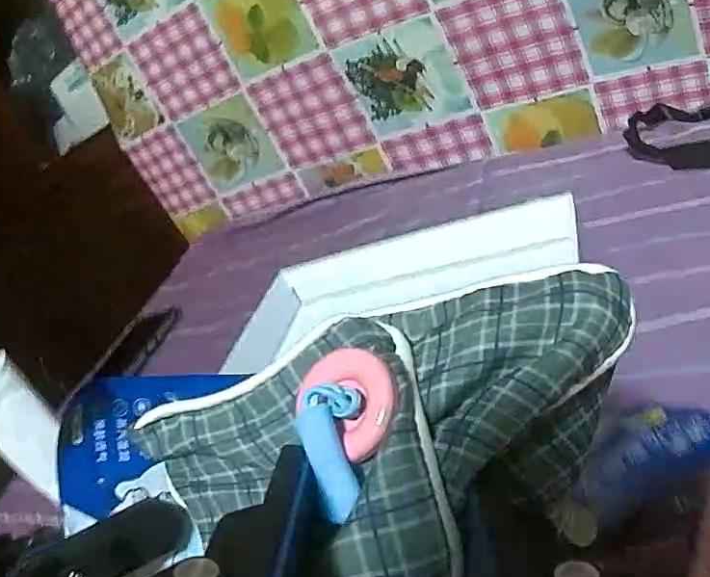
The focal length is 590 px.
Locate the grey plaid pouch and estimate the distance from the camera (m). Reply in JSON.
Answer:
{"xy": [485, 374], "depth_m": 0.113}

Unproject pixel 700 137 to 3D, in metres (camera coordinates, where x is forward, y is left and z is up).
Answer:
(0.456, -0.308, 0.140)

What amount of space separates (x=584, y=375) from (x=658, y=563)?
0.11m

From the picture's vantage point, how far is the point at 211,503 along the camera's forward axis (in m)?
0.14

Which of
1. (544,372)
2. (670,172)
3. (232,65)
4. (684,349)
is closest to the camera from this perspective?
(544,372)

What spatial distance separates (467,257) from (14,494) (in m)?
0.52

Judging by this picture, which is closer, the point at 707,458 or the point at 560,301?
the point at 560,301

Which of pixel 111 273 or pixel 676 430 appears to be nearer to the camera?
pixel 676 430

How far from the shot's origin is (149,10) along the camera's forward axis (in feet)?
2.07

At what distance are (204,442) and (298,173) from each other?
617 mm

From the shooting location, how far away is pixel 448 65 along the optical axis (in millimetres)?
575

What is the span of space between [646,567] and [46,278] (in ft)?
3.77

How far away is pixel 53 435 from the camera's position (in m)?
0.41

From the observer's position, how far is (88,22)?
0.66 metres

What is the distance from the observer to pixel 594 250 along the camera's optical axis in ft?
1.35

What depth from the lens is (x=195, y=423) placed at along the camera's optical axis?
13.6cm

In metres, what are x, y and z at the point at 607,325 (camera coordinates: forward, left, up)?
(0.112, -0.051, -0.007)

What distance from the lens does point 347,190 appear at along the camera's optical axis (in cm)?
71.1
